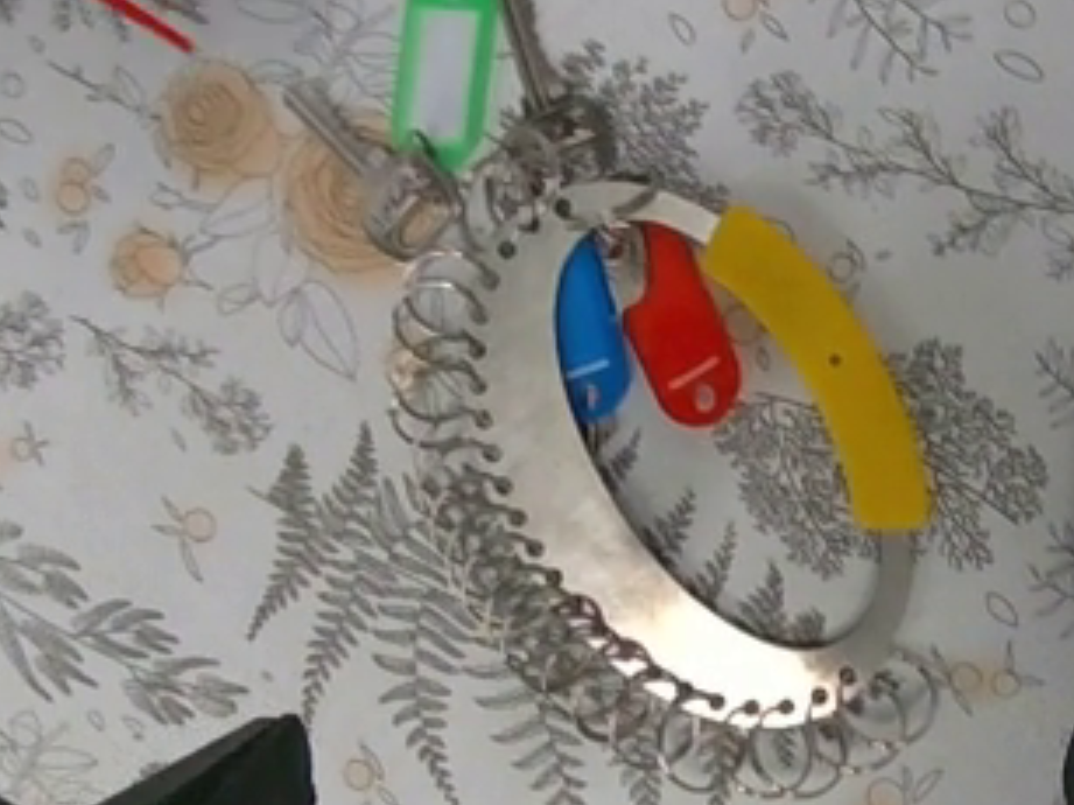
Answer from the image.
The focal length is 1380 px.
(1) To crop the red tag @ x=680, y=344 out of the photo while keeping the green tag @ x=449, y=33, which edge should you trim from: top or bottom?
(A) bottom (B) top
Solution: (A)
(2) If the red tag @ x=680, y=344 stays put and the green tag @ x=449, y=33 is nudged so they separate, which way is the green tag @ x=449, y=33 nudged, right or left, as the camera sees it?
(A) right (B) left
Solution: (B)
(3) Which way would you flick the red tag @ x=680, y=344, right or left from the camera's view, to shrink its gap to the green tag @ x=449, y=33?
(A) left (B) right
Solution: (A)
